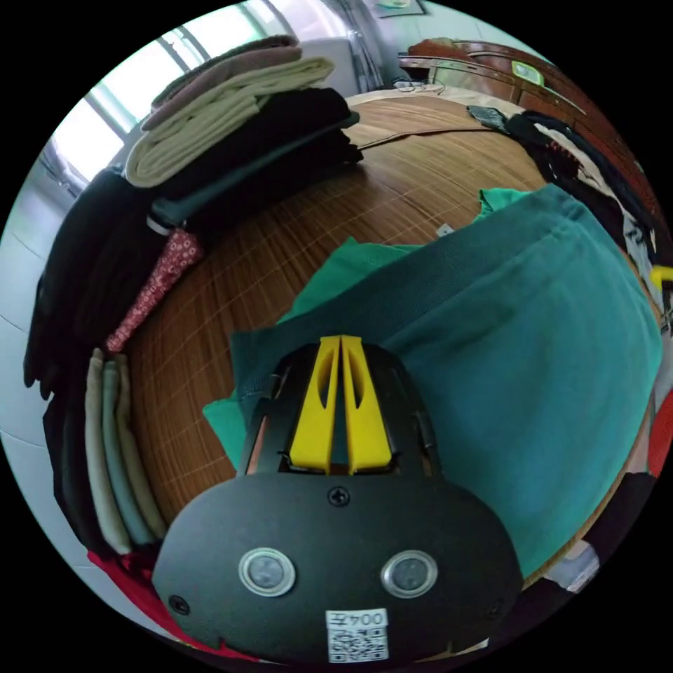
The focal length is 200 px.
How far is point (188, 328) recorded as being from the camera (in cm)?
32.8

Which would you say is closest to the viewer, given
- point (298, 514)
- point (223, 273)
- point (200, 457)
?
point (298, 514)

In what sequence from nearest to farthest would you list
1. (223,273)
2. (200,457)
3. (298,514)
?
(298,514), (200,457), (223,273)

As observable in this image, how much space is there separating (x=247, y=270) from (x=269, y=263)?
48 mm

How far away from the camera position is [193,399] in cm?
27.9

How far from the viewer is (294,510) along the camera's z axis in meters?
0.042

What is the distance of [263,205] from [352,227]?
10.22 inches

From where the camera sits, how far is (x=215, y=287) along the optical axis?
0.336 metres

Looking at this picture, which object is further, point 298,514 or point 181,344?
point 181,344

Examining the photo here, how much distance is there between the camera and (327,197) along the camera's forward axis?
1.075 feet

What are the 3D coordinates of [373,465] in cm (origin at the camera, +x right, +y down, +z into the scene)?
(1.2, 4.3, 6.2)

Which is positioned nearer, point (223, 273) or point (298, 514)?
point (298, 514)

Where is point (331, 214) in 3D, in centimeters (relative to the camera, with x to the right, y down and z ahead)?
(-1.5, -23.2, 31.0)

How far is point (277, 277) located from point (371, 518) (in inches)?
12.49

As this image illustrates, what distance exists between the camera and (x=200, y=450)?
250mm

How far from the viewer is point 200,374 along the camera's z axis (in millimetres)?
288

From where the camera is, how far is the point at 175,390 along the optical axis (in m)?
0.298

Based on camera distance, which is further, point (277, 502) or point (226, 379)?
point (226, 379)

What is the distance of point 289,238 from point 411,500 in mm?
374

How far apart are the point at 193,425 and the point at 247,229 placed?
1.325 ft

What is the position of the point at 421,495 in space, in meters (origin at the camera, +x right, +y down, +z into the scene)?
(0.024, 0.044, 0.045)

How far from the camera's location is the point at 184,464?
251 millimetres

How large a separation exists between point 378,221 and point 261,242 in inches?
8.62
